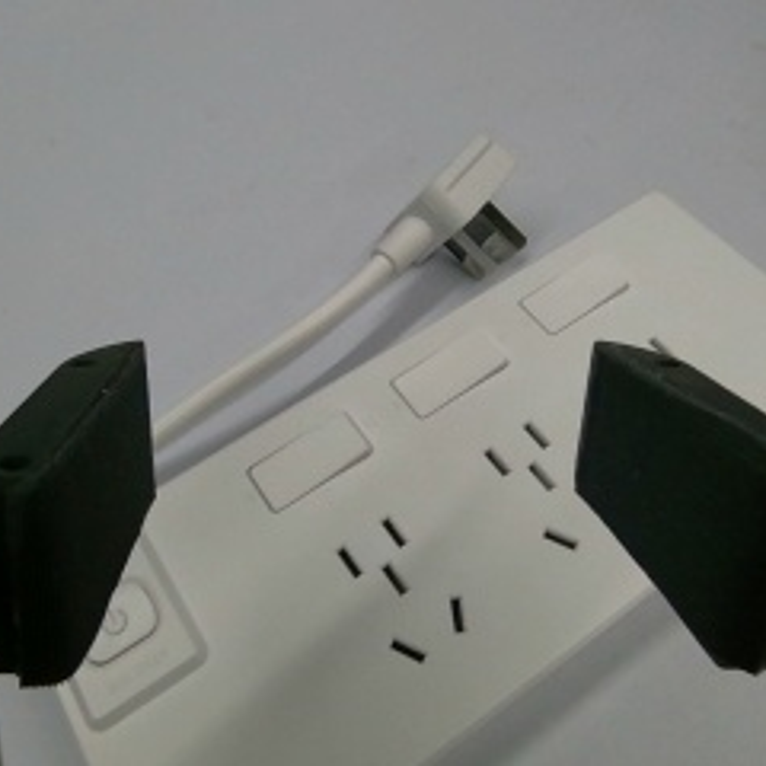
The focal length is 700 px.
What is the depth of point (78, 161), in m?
0.265
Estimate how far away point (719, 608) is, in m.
0.081
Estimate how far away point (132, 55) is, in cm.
29.2
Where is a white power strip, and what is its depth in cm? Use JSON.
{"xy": [400, 569], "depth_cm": 16.1}
